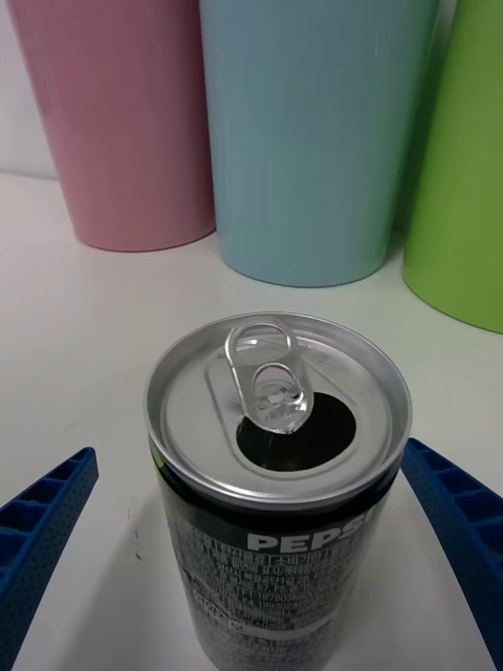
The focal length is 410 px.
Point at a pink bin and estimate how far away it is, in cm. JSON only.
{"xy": [123, 110], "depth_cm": 30.6}
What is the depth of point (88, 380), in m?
0.24
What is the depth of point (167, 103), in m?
0.31
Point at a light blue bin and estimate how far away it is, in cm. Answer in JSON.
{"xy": [309, 131], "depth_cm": 25.5}
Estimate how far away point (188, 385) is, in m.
0.09
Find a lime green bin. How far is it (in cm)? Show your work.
Pixel: (455, 245)
Endpoints: (453, 27), (453, 316)
Span in the image = 316 - 27 = 289 px
Real span ~ 17.1 cm
Distance = focal length * real span / span in the image = 410 * 17.1 / 289 = 24.3 cm
